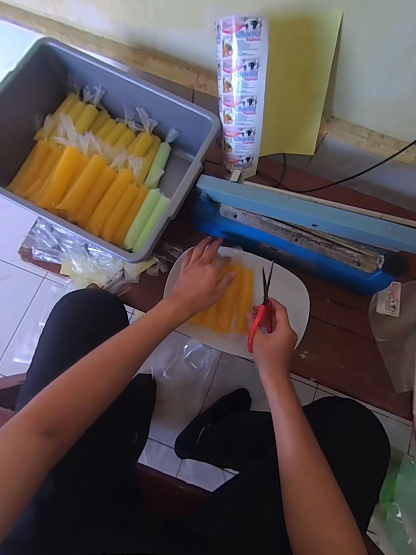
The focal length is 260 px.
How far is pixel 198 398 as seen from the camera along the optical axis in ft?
2.53

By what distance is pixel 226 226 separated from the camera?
0.51 m

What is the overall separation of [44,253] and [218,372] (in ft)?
1.82

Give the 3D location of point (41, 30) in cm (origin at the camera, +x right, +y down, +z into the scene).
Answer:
(-37.0, -55.0, 58.3)

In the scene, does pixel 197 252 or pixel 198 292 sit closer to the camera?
pixel 198 292

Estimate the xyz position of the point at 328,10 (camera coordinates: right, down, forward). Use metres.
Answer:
(0.191, -0.423, 0.416)

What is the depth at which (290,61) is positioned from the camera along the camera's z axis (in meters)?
0.47

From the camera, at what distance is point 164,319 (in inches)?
15.46

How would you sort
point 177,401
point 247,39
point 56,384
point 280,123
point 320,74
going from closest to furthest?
point 56,384 → point 247,39 → point 320,74 → point 280,123 → point 177,401

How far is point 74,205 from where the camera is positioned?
47.5cm

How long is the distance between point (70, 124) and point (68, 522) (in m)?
0.72

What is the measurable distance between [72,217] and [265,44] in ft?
1.35

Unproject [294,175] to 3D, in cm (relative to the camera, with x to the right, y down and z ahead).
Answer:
(19.8, -23.3, 59.7)

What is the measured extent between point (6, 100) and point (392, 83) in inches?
28.72

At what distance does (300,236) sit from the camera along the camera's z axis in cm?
48.0

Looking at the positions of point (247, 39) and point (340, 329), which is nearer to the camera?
point (247, 39)

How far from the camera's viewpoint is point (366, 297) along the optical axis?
525 mm

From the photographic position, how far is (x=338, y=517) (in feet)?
1.05

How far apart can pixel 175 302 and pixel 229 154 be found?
294 mm

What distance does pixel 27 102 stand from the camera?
1.778 feet

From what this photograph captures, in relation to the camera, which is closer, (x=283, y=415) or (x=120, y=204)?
(x=283, y=415)

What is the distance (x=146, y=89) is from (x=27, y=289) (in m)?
0.68

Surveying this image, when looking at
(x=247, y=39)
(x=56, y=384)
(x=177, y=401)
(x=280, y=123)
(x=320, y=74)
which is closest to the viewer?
(x=56, y=384)
